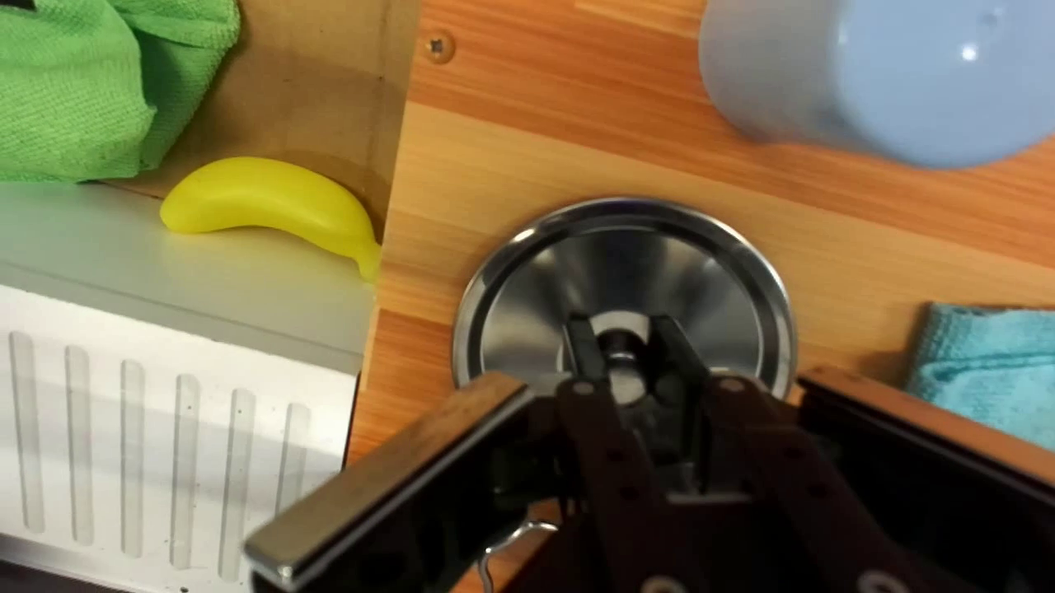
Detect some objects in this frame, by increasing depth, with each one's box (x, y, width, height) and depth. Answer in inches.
1. light blue plastic cup: [699, 0, 356, 168], 3.3 in
2. teal cloth: [907, 304, 148, 147], 6.3 in
3. green cloth: [0, 0, 240, 182], 8.2 in
4. yellow toy banana: [161, 157, 219, 125], 10.0 in

